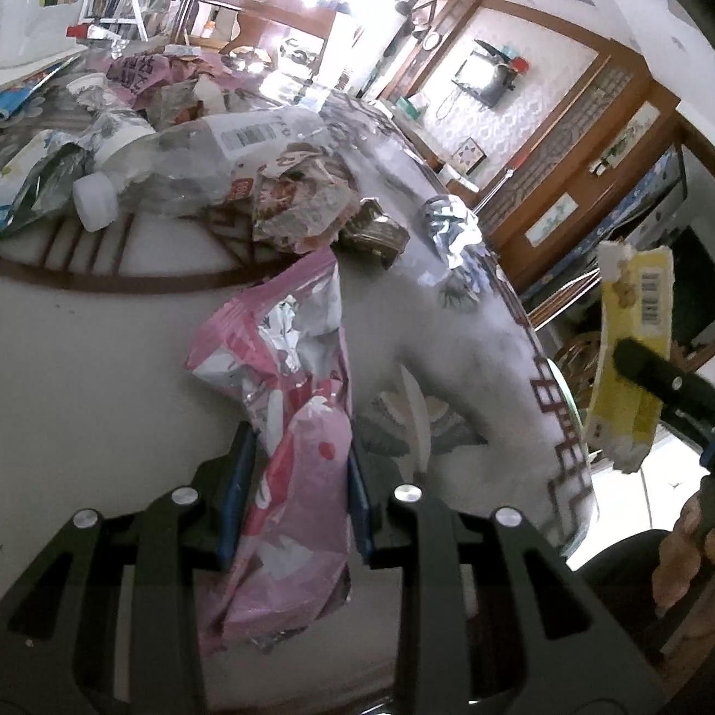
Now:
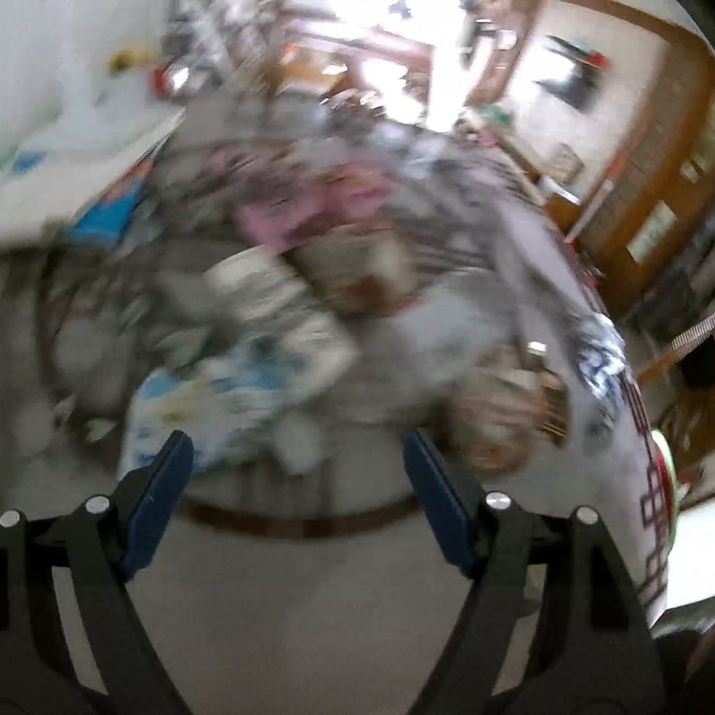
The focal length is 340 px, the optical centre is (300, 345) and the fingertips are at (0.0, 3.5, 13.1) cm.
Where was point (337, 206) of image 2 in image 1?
[182, 76]
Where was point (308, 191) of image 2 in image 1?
[163, 64]
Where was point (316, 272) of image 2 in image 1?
[155, 114]
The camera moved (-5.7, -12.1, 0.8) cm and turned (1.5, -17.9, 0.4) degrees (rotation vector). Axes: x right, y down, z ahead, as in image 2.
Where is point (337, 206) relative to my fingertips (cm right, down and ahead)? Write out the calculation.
Same point in image 1: (182, 76)
Lens distortion: too large to triangulate
Depth ≈ 22.4 cm
Right of the camera ≈ 2.6 cm
Down from the camera ≈ -9.8 cm
Offset = (right, down, depth) − fingertips = (2.6, -9.8, 22.4) − (0.0, 3.5, 13.1) = (2.6, -13.3, 9.3) cm
Between the fingers? no
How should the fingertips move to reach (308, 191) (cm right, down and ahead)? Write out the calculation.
Same point in image 1: (163, 64)
Lens distortion: too large to triangulate
Depth ≈ 21.2 cm
Right of the camera ≈ 0.5 cm
Down from the camera ≈ -10.4 cm
Offset = (right, down, depth) − fingertips = (0.5, -10.4, 21.2) − (0.0, 3.5, 13.1) = (0.5, -13.9, 8.1) cm
Between the fingers? no
